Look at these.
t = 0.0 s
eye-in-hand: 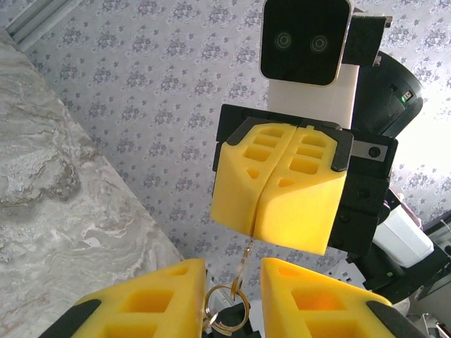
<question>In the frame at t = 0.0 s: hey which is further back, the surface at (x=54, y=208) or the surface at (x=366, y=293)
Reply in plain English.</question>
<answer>The surface at (x=54, y=208), by depth.</answer>
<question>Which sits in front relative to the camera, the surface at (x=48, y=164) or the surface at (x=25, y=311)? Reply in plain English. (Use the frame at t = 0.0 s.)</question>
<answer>The surface at (x=25, y=311) is in front.</answer>
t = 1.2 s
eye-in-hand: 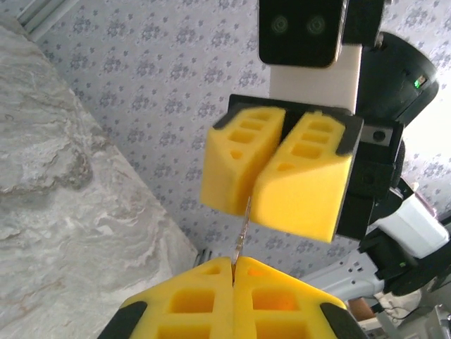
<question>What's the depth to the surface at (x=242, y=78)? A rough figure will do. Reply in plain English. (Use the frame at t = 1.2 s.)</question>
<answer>It's 629 mm away.</answer>
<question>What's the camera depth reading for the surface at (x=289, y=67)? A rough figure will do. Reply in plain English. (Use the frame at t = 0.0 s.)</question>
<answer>Approximately 140 mm.</answer>
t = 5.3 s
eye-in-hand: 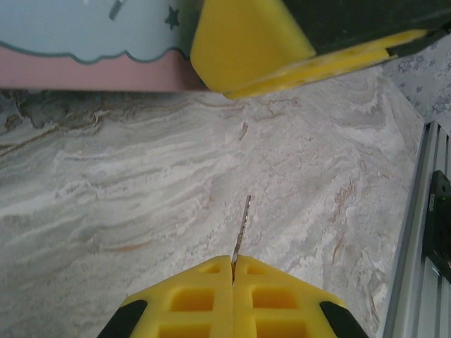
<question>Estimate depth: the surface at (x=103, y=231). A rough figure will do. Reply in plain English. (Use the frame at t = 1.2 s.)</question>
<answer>It's 476 mm away.</answer>
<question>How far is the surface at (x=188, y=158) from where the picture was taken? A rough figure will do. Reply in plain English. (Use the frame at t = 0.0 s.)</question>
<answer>Roughly 670 mm from the viewpoint.</answer>
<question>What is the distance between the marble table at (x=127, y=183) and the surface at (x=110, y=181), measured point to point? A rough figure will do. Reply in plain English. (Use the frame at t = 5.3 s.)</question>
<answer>About 10 mm apart.</answer>
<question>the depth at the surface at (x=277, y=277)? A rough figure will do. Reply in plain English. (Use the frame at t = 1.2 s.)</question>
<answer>I'd estimate 75 mm.</answer>
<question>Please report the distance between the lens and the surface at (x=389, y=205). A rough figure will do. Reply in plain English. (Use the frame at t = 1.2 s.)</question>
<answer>Around 297 mm.</answer>
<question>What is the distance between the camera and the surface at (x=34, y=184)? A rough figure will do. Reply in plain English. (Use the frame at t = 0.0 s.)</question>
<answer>Close to 440 mm.</answer>
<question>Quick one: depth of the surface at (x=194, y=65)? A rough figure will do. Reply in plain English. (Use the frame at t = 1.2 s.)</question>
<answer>I'd say 628 mm.</answer>
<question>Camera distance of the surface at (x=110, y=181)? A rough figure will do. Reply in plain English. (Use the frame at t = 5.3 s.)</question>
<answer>Maybe 159 mm.</answer>
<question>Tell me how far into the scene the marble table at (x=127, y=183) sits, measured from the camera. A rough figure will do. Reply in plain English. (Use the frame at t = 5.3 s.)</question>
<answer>Roughly 164 mm from the viewpoint.</answer>
